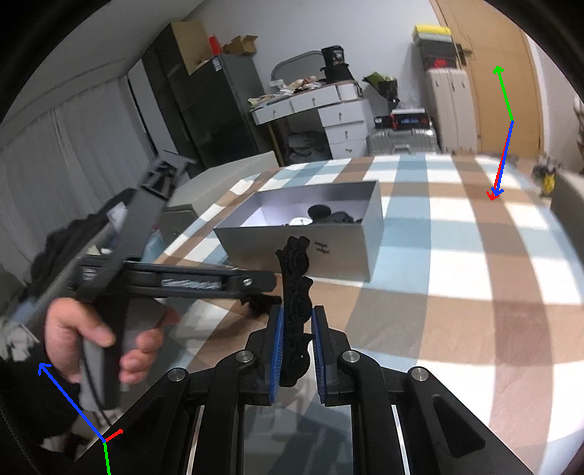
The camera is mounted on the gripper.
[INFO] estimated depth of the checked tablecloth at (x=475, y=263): 6.8 inches
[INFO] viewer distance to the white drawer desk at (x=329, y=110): 56.6 inches
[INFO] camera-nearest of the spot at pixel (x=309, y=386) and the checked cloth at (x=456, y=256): the spot at pixel (x=309, y=386)
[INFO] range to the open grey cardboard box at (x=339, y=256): 7.9 inches
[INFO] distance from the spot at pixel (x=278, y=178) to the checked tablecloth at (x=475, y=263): 19.6 inches
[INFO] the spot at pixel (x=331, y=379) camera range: 2.7 inches
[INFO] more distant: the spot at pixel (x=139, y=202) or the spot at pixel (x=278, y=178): the spot at pixel (x=278, y=178)
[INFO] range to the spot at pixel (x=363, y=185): 9.6 inches
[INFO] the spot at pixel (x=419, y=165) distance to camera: 15.6 inches
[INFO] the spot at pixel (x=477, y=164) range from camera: 13.2 inches
